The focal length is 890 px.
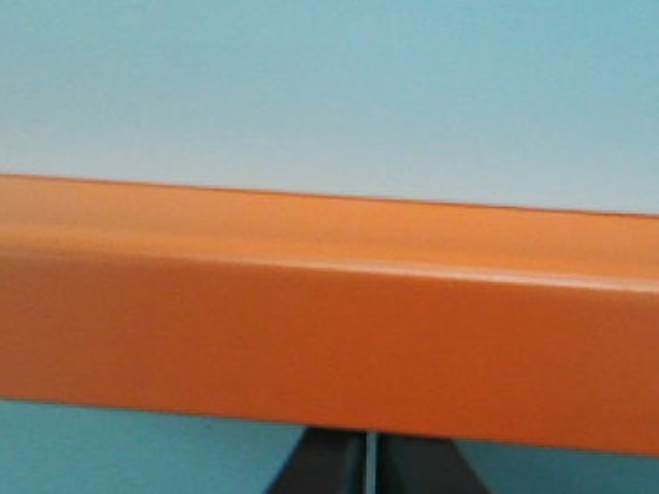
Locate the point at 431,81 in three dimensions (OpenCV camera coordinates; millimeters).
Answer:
(13, -21, 111)

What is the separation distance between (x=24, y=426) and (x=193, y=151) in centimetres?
11.7

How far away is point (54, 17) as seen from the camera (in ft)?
0.38

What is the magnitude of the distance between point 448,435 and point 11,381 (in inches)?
2.06

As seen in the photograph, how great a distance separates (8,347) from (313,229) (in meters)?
0.04

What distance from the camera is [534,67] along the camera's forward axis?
0.11m

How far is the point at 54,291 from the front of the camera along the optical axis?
0.345 feet

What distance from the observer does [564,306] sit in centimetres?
9.5

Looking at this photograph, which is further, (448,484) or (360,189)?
(360,189)

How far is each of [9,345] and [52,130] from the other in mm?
30

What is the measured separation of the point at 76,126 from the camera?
0.12m

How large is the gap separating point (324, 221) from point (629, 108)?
0.132 feet

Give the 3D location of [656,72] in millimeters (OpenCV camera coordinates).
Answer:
(39, -21, 105)

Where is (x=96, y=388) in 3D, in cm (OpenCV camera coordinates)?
(-2.8, 1.7, 10.7)

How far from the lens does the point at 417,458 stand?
0.314 ft

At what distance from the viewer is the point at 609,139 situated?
0.11 m

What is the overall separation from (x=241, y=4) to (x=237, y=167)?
0.069 ft

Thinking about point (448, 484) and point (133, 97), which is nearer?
point (448, 484)

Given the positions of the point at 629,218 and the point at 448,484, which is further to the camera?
the point at 629,218

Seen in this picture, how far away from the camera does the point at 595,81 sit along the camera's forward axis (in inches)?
4.22

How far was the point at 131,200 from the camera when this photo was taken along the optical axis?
4.60 inches
